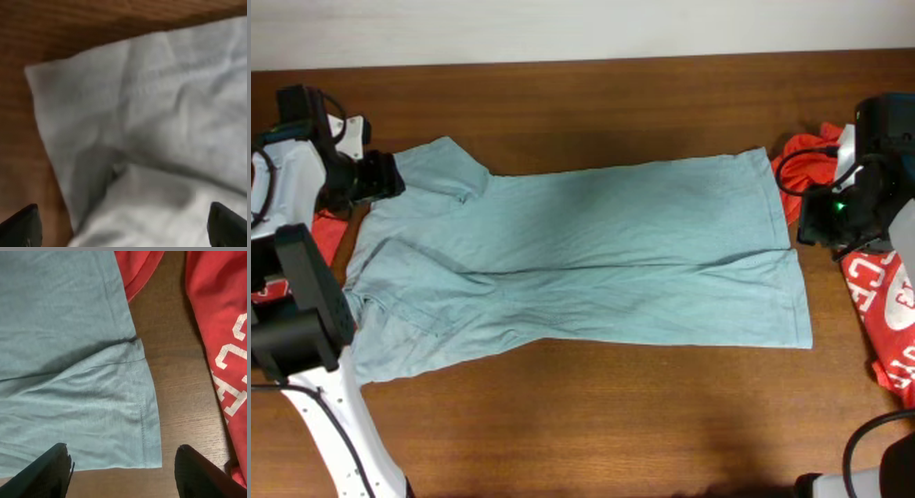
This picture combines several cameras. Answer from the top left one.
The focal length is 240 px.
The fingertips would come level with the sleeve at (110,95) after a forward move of 0.028 metres.
